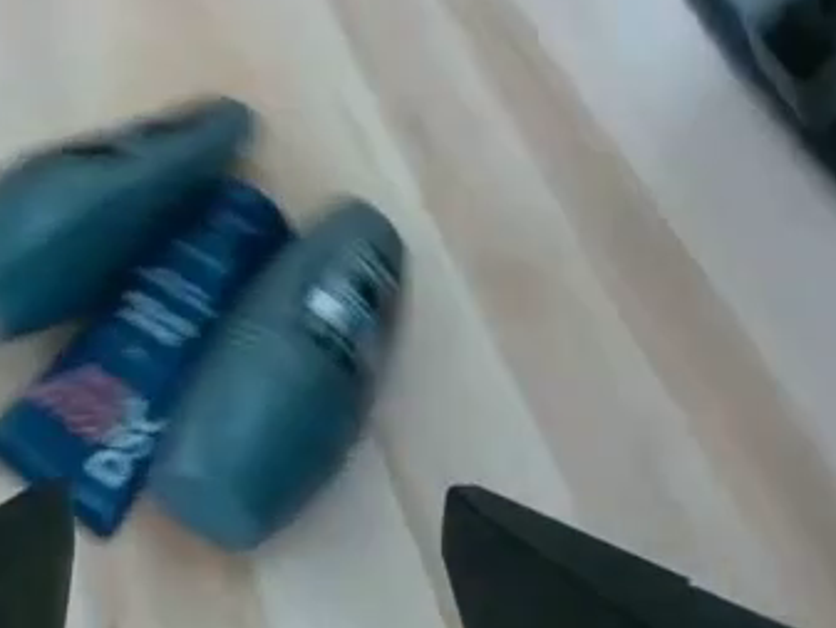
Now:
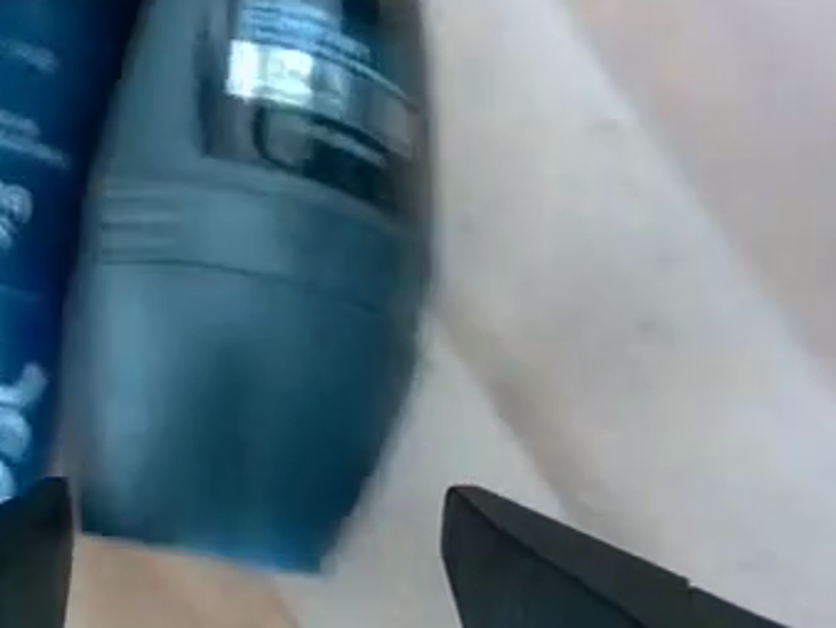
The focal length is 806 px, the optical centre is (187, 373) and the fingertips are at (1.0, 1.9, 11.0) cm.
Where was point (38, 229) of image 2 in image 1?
[189, 345]
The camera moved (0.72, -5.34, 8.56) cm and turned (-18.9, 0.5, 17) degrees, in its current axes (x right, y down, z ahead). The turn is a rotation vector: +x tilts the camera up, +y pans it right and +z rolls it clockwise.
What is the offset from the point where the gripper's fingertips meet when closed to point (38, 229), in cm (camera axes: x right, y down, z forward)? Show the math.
In image 1: (189, 345)
Lens distortion: small
Corrected for the turn = (189, 345) rotated by (18.9, -0.5, -17) degrees = (132, 71)
Disparity in y = 71 − 229 = -158 px
Pixels from centre = 71 − 373 = -302 px
Depth = (focal length × move down − pixels from centre × move ahead) / disparity = (806 × (-5.34) − (-302) × 8.56) / (-158) = (-4304.04 − (-2585.12)) / (-158) = -1718.92 / (-158) = 10.9 cm
Right of the camera = (x − centre x) × depth / focal length = (38 − 187) × 10.9 / 806 = -2.0 cm
Down from the camera = (y − centre y) × depth / focal length = (229 − 373) × 10.9 / 806 = -1.9 cm
Offset = (right, down, depth) − fingertips = (-2.0, -1.9, 10.9) − (1.0, 1.9, 11.0) = (-3.0, -3.8, -0.1) cm
Is that point where the fingertips would close? no
